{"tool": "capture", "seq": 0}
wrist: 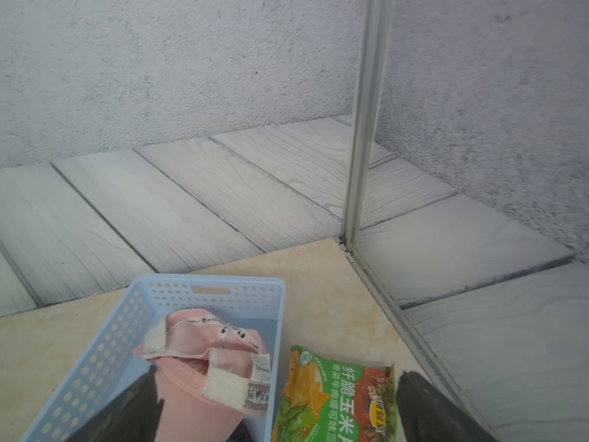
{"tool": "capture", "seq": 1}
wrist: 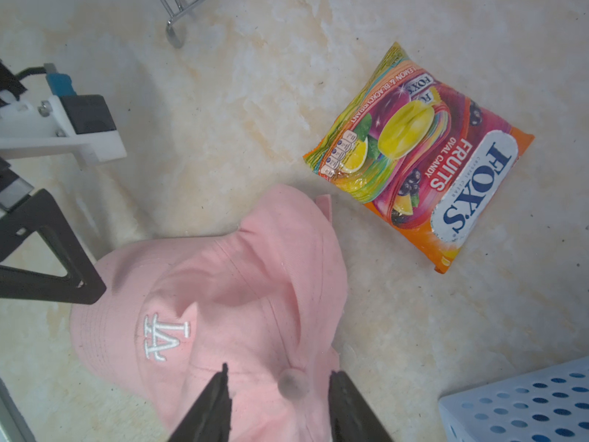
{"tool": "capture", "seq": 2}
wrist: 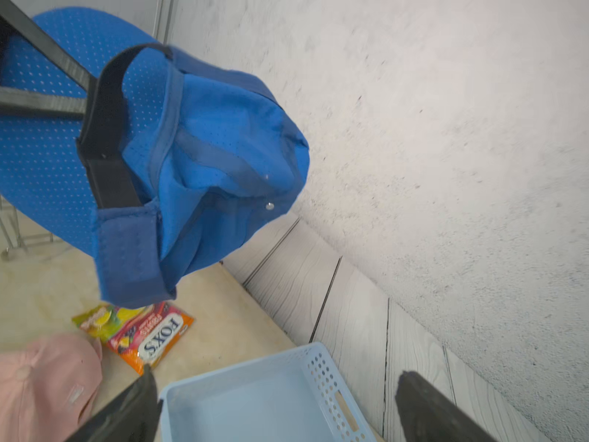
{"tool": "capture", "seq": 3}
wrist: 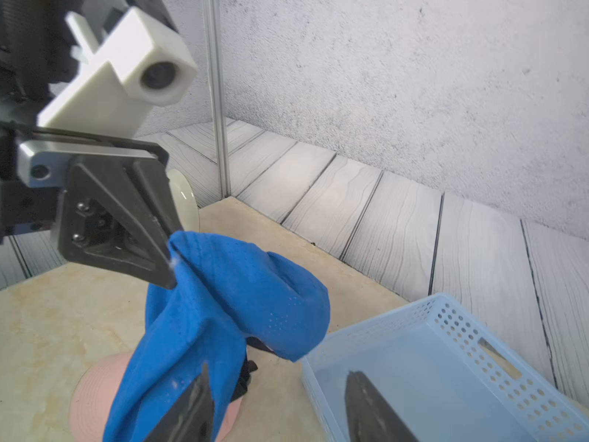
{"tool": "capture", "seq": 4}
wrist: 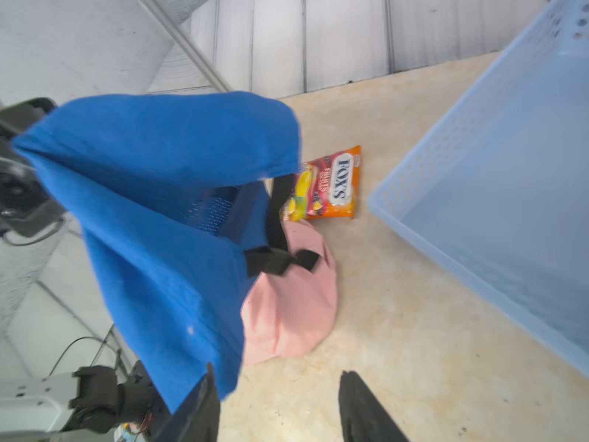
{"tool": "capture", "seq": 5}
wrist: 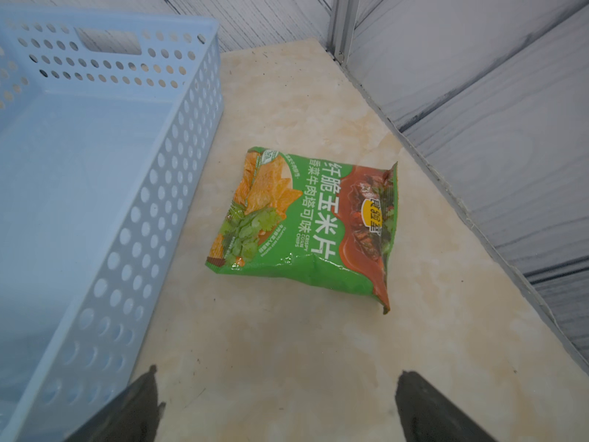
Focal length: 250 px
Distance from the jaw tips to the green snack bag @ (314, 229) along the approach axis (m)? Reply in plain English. I'd say 0.093m.
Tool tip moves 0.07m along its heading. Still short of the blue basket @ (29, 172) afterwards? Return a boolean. true
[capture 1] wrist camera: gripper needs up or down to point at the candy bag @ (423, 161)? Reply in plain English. That's a move up.
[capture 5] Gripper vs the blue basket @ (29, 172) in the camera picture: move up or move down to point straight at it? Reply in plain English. Move the hand up.
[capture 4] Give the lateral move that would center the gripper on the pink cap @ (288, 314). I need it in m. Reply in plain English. Best guess: 0.008m to the right.
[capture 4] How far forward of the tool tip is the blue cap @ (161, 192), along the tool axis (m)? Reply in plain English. Estimated 0.061m.
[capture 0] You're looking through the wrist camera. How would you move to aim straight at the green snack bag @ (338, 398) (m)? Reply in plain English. Approximately 0.064m to the right and 0.194m down.
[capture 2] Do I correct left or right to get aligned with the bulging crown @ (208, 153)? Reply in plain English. From what I can see, left.
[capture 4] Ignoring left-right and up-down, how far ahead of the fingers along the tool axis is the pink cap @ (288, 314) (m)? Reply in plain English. 0.197m or so.
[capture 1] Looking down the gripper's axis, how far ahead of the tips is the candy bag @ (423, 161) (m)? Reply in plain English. 0.147m along the approach axis.
